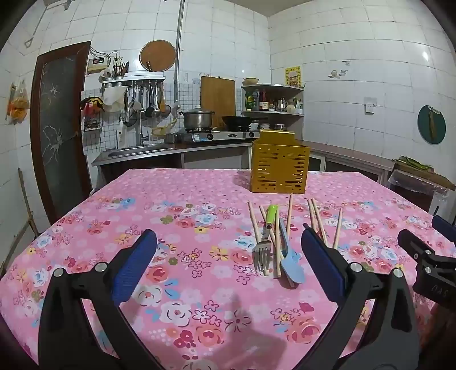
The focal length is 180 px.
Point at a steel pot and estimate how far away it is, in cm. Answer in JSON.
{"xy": [197, 118], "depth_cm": 135.5}
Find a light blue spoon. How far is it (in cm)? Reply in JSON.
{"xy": [288, 263], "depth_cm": 20.1}
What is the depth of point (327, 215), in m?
0.34
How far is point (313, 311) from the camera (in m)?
0.14
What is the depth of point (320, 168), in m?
1.27
